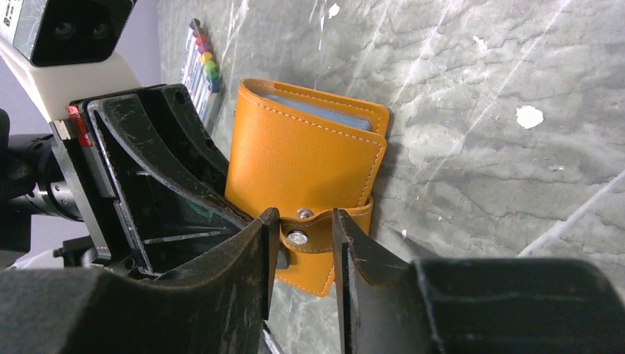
Q: please estimate depth for the surface at column 315, row 114
A: 99 mm
B: 200 mm
C: 285 mm
D: 141 mm
A: D
Q: I want the one farther from the camera, the surface at column 398, row 198 or the surface at column 71, row 217.
A: the surface at column 398, row 198
B: the surface at column 71, row 217
A: B
Q: i need the depth for the surface at column 58, row 107
A: 217 mm
B: 151 mm
A: B
Q: Give me the range from the camera to the surface at column 357, row 166.
A: 73 mm
B: 140 mm
A: B
Q: I'd like the distance from the camera to the surface at column 372, row 226.
A: 26 mm
B: 87 mm
C: 159 mm
D: 48 mm
A: C
Q: 400 mm: is the surface at column 200, row 223 farther than that from the camera?
A: No
B: Yes
A: A
